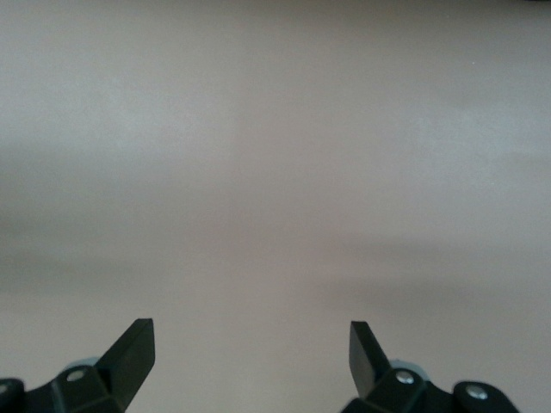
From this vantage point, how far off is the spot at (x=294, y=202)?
53.6 centimeters

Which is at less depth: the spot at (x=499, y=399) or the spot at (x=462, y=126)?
the spot at (x=499, y=399)

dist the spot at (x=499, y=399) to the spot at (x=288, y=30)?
52.9 centimeters

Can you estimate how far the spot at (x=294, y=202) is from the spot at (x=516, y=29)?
43.2 centimeters

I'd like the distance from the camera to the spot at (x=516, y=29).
50.8 centimeters

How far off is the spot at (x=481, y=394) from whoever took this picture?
9.4 centimeters

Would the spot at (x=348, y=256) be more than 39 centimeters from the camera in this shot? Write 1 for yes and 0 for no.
1

